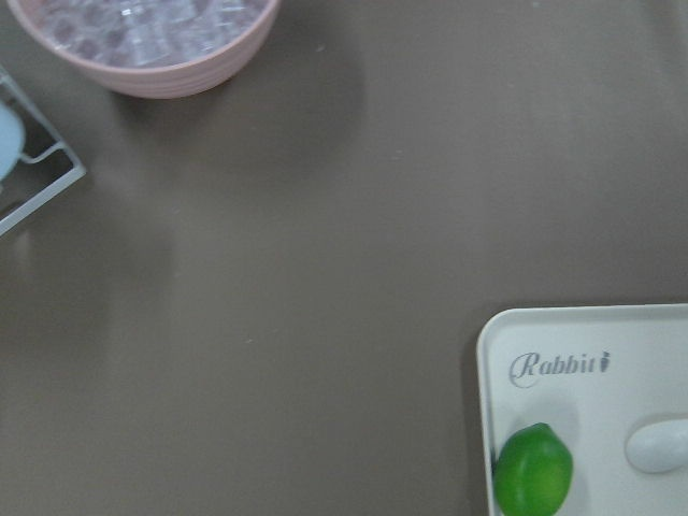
Question: For this image, determine the depth of the pink bowl at (151, 42). Answer in centimeters. Return JSON.
Answer: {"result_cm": 37.9}

Question: Which of the two, the spot at pixel (395, 113) or the spot at pixel (75, 381), is further from the camera? Return JSON.
Answer: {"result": "spot at pixel (395, 113)"}

Question: checking depth order, the spot at pixel (460, 183) or the spot at pixel (374, 489) nearer the camera? Return JSON.
Answer: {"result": "spot at pixel (374, 489)"}

Question: What distance separates the spot at pixel (186, 124) from the camera (centimeters)? Return JSON.
Answer: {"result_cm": 41.8}

